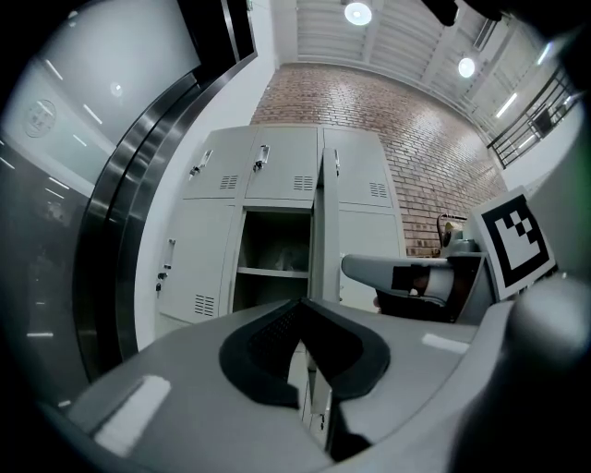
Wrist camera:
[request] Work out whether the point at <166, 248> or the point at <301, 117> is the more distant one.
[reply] The point at <301, 117>
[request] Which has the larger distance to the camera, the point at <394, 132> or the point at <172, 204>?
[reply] The point at <394, 132>
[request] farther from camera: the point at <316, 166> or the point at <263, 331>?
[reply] The point at <316, 166>
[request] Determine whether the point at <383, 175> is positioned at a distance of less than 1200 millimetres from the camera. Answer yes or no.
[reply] Yes
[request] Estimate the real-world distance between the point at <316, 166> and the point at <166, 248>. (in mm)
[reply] About 655 millimetres
